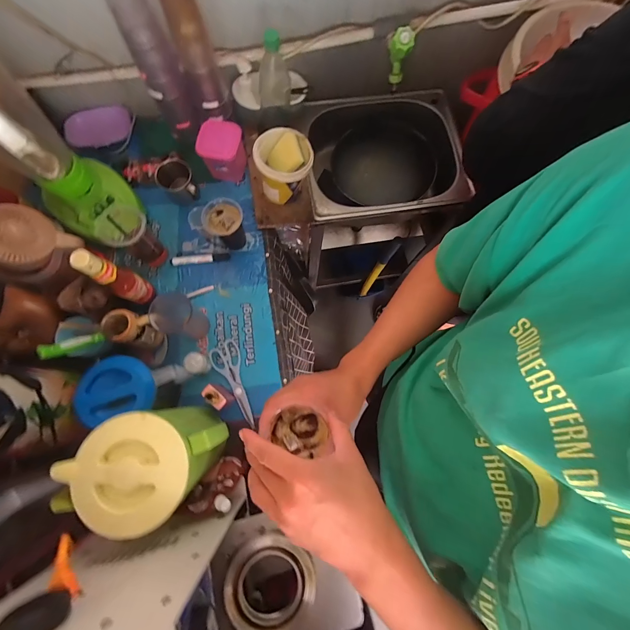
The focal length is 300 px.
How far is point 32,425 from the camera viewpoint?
476 mm

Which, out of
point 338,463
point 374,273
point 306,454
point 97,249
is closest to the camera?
point 338,463

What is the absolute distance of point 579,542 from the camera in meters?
0.178

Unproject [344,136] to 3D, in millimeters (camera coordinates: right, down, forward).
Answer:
(96, -576, 963)

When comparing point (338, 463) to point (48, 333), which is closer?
point (338, 463)

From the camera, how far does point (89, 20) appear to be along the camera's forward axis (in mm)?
704

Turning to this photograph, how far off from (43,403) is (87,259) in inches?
9.83

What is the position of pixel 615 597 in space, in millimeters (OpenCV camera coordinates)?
(166, 156, 165)

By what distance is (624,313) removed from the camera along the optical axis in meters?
0.169

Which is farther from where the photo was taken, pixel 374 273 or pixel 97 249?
pixel 374 273

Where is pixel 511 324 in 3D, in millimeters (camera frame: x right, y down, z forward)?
(164, 8, 250)

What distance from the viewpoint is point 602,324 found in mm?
176

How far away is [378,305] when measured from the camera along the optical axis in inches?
59.03

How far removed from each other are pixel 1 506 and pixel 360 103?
1170 mm

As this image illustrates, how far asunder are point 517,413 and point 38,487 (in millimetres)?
619

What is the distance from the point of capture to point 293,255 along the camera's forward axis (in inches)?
48.46

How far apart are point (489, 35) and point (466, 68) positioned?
9.2cm

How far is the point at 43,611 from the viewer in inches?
11.50

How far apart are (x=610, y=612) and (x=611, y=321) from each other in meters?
0.161

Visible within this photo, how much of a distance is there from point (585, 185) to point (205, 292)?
69.6 centimetres

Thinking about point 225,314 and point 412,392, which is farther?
point 225,314

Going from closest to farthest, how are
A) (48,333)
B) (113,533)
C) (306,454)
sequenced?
(306,454), (113,533), (48,333)

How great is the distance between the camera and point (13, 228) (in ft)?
1.726
